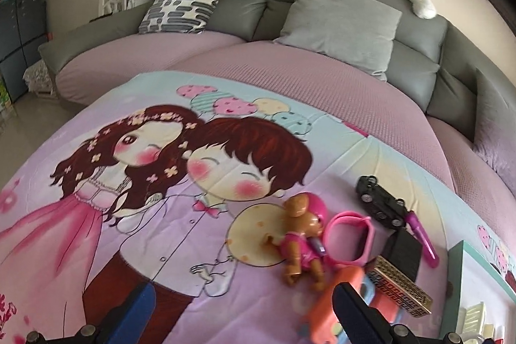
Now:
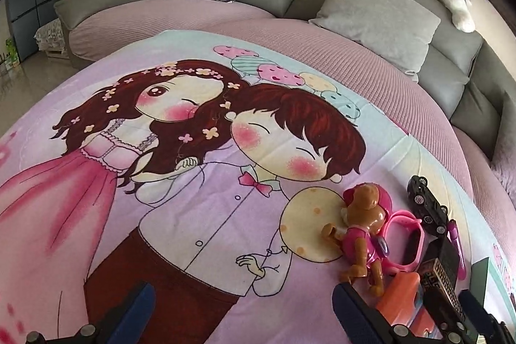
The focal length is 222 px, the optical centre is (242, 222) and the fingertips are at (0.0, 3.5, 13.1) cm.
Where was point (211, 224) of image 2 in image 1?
[171, 244]
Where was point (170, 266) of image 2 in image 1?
[143, 277]
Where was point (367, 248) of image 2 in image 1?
[300, 250]
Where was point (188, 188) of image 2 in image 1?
[154, 218]
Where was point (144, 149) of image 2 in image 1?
[121, 191]
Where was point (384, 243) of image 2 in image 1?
[320, 244]
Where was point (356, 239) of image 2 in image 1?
[288, 243]
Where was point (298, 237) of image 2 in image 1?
[243, 247]
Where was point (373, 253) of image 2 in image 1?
[309, 253]
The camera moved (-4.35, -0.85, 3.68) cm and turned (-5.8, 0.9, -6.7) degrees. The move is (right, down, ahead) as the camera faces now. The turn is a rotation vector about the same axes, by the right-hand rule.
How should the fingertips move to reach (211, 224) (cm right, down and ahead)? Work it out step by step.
In image 1: (171, 244)
Lens distortion: too large to triangulate
Estimated depth ≈ 14.4 cm
Right of the camera = (x - centre x) · depth / focal length = (211 - 242) · 14.4 / 222 = -2.0 cm
Down from the camera = (y - centre y) · depth / focal length = (224 - 222) · 14.4 / 222 = 0.1 cm
Offset = (right, down, depth) - fingertips = (-2.0, 0.1, 14.4) - (0.0, 3.5, 13.1) = (-2.0, -3.4, 1.3) cm
Is that point where the fingertips would close? no
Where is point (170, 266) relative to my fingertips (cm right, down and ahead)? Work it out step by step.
In image 1: (143, 277)
Lens distortion: too large to triangulate
Estimated depth ≈ 12.8 cm
Right of the camera ≈ -4.4 cm
Down from the camera ≈ 2.6 cm
Offset = (right, down, depth) - fingertips = (-4.4, 2.6, 12.8) - (0.0, 3.5, 13.1) = (-4.4, -0.9, -0.3) cm
Is that point where the fingertips would close? maybe
